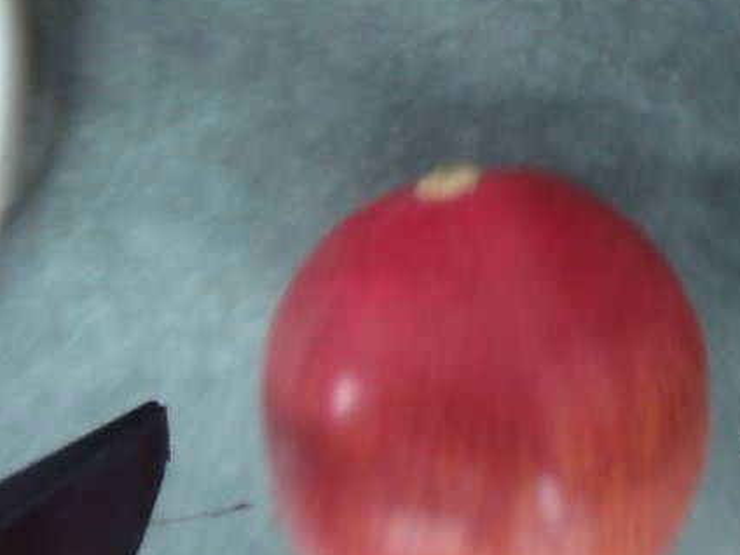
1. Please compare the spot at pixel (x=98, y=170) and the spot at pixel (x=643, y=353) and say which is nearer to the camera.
the spot at pixel (x=643, y=353)
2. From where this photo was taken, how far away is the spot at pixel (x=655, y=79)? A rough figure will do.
approx. 0.16 metres
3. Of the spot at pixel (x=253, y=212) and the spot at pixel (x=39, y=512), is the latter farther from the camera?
no
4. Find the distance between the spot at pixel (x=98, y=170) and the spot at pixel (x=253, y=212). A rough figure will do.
approx. 0.04 metres
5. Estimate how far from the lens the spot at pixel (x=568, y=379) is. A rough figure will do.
approx. 0.11 metres
